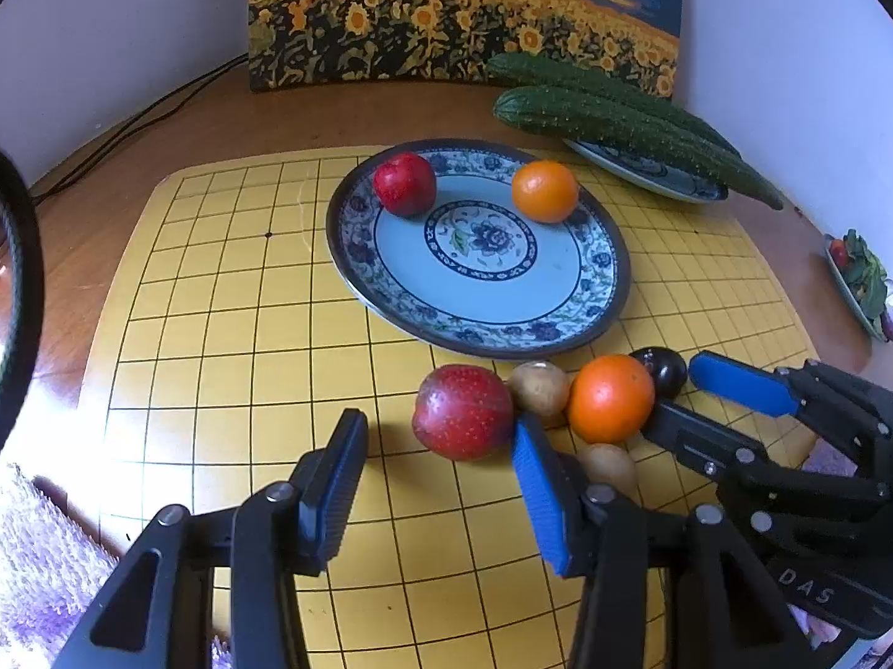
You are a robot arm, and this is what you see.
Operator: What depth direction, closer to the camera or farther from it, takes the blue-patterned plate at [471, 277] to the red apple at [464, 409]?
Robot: closer
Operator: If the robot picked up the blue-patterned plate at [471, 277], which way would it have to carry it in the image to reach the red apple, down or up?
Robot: down
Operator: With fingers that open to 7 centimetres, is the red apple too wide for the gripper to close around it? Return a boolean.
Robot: False
